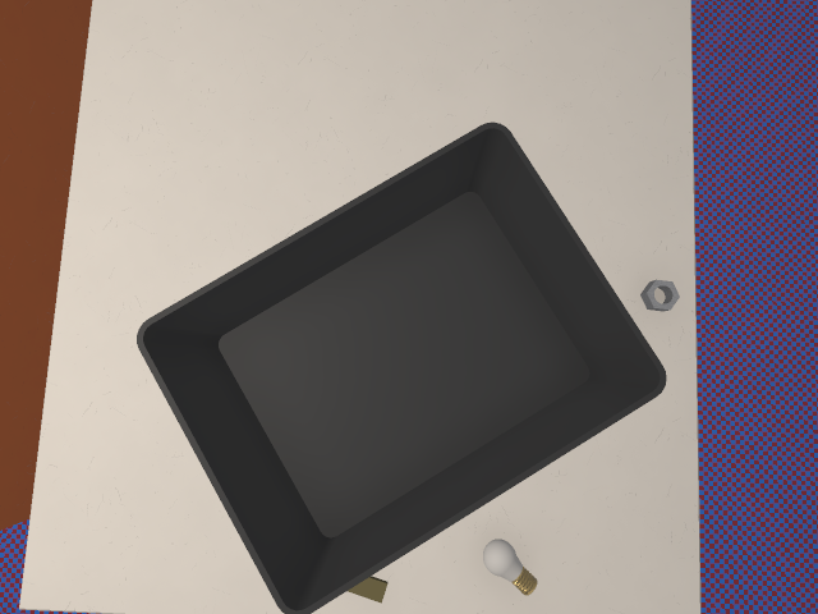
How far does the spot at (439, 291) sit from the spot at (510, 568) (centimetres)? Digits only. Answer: 24.0
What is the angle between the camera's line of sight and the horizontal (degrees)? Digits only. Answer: 84
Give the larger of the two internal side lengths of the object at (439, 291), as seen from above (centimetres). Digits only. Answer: 27.7
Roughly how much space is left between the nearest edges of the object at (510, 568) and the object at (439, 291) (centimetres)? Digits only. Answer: 6.5
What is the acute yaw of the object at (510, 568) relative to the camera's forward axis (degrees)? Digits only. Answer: 44
